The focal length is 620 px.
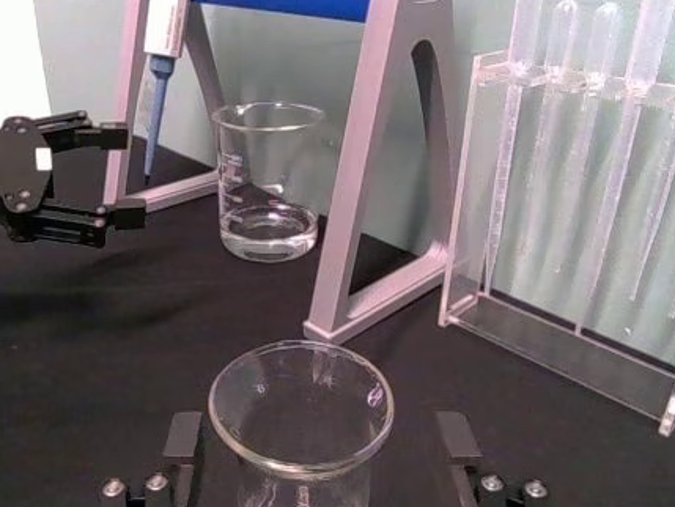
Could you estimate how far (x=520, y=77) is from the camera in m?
0.361

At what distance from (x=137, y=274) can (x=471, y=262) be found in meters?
0.258

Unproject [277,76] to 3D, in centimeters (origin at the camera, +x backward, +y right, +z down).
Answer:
(-60.2, -5.9, -17.4)

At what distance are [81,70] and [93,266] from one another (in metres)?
0.538

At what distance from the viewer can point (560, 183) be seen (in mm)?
425

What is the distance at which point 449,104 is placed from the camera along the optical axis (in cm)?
42.5

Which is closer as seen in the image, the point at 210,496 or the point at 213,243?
the point at 210,496

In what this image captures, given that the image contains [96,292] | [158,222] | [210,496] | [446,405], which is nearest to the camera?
[210,496]

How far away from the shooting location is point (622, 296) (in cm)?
42.4

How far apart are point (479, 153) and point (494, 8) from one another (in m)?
0.109

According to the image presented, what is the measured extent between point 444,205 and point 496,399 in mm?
160

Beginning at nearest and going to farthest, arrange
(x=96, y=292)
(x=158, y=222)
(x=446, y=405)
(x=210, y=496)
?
(x=210, y=496) → (x=446, y=405) → (x=96, y=292) → (x=158, y=222)

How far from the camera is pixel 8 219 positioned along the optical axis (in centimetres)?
32.7

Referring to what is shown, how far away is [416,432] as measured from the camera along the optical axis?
1.145 ft

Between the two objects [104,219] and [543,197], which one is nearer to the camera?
[104,219]

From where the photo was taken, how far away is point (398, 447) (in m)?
0.338

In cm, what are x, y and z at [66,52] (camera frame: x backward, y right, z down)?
(-91.6, -41.7, -31.0)

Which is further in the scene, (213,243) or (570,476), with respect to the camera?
(213,243)

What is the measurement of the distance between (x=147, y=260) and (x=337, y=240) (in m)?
0.195

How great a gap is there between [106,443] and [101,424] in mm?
15

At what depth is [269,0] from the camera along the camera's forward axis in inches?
16.75

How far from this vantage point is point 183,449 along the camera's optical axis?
14.6 cm

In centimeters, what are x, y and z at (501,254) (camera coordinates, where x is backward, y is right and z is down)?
(-48.0, 12.3, 0.0)
